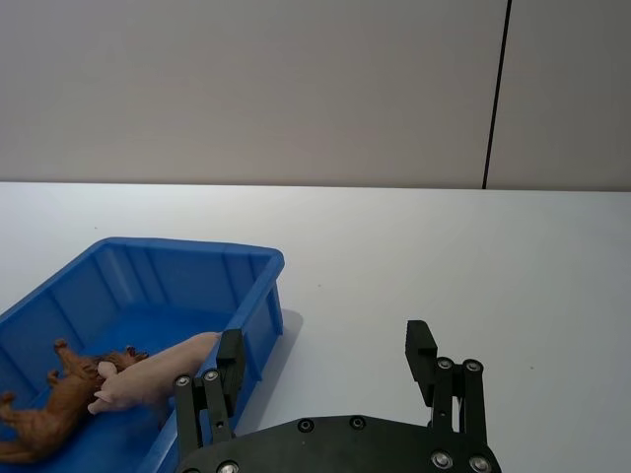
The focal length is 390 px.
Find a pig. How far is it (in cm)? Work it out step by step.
Location: (145, 383)
Edge pixels: (149, 357), (164, 406)
Size in pixels = √((164 - 149)² + (406 - 357)²) = 51 px
True size ≈ 3.3 cm
Depth = focal length · true size / size in pixels = 390 · 3.3 / 51 = 25.2 cm
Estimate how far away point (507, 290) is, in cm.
34.5
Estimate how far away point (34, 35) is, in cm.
53.3
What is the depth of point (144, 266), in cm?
34.1
